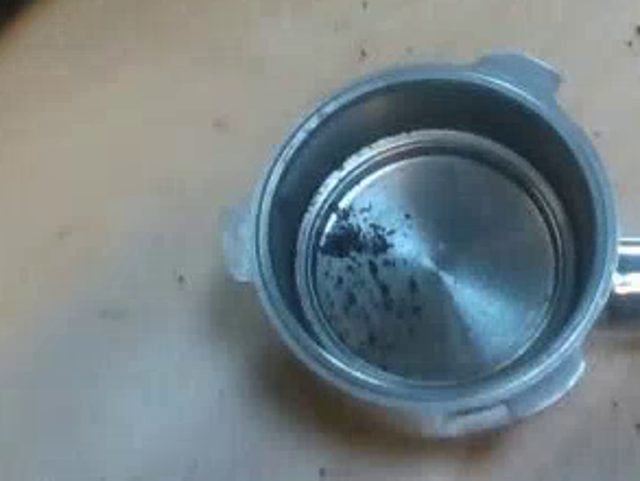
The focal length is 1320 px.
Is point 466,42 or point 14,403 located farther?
point 466,42

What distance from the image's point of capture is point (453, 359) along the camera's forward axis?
228mm

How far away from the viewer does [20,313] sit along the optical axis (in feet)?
0.829

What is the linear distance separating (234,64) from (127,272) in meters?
0.049

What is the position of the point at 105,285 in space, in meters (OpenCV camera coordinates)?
(-0.040, 0.009, 0.255)

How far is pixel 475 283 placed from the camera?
0.764 ft

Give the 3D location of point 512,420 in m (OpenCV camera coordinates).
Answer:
(0.033, 0.031, 0.222)

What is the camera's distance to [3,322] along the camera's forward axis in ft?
0.827

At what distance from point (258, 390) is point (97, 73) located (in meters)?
0.074

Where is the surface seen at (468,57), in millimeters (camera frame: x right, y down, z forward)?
(31, -38, 275)

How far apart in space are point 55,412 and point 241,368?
3.4 cm

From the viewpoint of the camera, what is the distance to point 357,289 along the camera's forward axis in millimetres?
232

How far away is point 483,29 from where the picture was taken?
27.8 cm

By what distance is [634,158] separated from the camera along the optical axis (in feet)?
0.868

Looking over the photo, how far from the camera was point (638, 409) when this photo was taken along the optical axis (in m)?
0.243

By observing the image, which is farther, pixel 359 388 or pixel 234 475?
pixel 234 475

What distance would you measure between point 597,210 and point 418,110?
36 mm

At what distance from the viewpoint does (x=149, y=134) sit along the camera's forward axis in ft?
0.880

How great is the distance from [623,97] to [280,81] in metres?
0.070

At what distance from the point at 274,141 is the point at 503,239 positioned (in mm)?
57

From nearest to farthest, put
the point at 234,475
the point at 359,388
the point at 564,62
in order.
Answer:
the point at 359,388
the point at 234,475
the point at 564,62

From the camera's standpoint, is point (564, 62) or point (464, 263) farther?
point (564, 62)

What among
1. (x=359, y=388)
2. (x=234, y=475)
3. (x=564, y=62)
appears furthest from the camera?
(x=564, y=62)
